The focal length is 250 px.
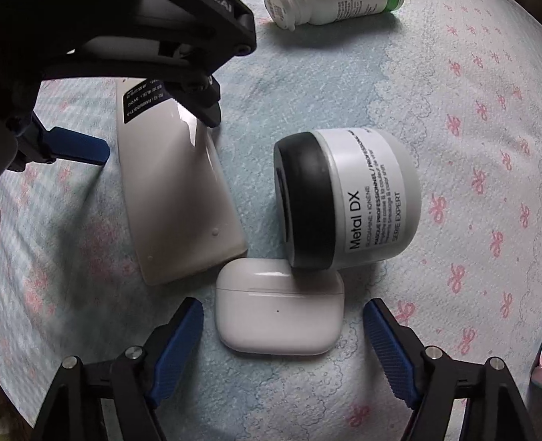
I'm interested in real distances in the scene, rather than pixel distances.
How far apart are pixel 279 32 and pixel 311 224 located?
0.157 metres

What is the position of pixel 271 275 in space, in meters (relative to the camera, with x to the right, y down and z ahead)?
(0.000, 0.023, 0.101)

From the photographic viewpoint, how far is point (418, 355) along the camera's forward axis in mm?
63

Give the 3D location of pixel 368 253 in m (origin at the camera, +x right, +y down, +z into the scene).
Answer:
(0.032, 0.011, 0.077)

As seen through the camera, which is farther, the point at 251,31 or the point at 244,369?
the point at 244,369

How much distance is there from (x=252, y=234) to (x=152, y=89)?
0.110 meters

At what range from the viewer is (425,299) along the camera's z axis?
0.103m

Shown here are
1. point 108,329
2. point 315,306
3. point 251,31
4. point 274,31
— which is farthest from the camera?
point 274,31

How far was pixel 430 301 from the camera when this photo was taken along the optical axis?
0.102m

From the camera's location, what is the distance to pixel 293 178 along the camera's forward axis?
7.3cm

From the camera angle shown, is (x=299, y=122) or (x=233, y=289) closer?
(x=233, y=289)

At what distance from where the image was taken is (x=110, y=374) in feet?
0.183

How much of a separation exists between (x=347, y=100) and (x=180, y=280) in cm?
13.6

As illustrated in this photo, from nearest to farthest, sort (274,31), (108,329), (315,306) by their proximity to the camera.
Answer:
(315,306)
(108,329)
(274,31)

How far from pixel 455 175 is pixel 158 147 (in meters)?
0.166

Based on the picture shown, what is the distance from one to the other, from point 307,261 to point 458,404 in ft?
0.453

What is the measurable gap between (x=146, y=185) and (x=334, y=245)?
3.82 inches

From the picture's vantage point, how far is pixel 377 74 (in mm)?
128

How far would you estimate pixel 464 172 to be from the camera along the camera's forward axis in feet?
0.362

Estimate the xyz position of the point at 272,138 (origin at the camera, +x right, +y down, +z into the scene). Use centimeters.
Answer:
(0.1, -4.4, 12.7)

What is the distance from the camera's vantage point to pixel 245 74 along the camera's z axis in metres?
0.138

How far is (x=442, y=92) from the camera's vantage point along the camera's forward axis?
0.120m

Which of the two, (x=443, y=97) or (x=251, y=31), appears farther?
(x=443, y=97)
